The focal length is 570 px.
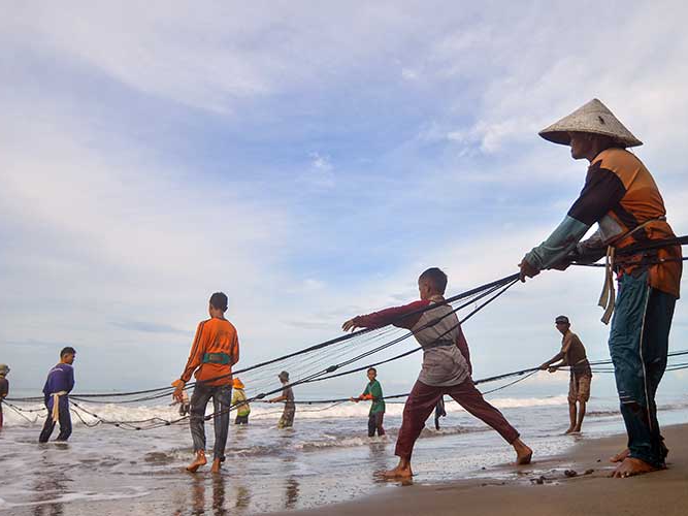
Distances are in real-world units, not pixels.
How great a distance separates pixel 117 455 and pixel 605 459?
25.6ft

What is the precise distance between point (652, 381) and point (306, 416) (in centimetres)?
2271

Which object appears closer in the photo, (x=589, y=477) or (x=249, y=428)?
(x=589, y=477)

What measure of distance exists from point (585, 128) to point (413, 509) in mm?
2506

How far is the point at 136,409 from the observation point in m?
28.5

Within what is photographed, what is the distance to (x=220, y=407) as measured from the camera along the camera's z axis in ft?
22.9

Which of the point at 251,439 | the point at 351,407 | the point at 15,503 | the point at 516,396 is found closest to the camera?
the point at 15,503

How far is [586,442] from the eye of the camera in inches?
325

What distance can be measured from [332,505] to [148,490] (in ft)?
8.37

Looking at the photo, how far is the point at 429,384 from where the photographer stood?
5.15 meters

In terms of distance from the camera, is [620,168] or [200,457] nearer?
[620,168]

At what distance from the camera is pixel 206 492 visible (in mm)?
5050

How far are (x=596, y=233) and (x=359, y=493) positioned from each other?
251 centimetres

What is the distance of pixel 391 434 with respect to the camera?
14548 mm

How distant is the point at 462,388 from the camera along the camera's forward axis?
527cm

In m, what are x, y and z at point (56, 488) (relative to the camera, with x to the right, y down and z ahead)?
(-2.95, 2.36, 5.81)

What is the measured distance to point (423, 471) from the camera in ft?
19.3

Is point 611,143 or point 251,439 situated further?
point 251,439

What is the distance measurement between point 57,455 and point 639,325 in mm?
9333

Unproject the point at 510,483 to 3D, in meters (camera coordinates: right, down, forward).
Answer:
(1.06, 1.44, 3.66)

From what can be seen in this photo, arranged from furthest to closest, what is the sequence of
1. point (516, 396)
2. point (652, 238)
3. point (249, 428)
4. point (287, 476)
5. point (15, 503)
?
1. point (516, 396)
2. point (249, 428)
3. point (287, 476)
4. point (15, 503)
5. point (652, 238)

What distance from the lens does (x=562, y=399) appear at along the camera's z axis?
40.7m

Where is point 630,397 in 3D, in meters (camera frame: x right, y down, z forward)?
(1.64, 0.80, 3.28)
